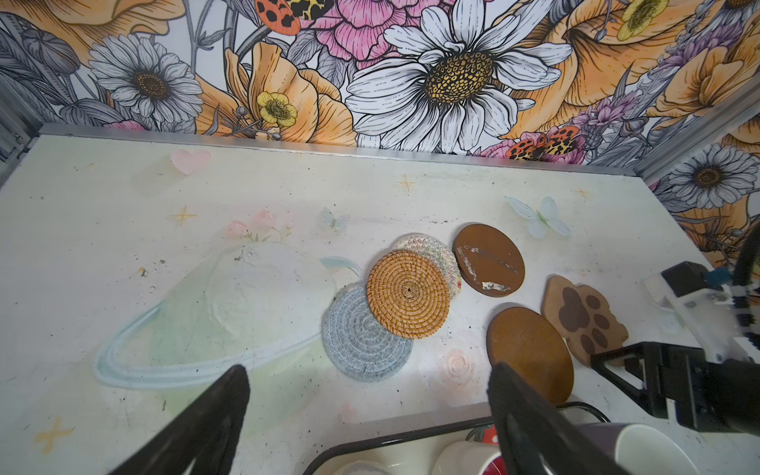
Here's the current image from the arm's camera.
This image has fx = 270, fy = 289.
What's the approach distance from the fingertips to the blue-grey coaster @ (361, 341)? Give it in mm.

about 158 millimeters

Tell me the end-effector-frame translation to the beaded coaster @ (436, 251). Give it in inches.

right 3.9 inches, then down 4.5 inches, then forward 10.7 inches

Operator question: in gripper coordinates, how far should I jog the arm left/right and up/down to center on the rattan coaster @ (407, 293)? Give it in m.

right 0.050 meters, then down 0.133 meters

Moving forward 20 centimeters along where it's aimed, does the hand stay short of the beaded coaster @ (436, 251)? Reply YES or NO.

YES

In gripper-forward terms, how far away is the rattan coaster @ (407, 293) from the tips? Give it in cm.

about 20.7 centimeters

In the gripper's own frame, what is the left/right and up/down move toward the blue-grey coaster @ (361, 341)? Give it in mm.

left 8 millimeters, then down 158 millimeters

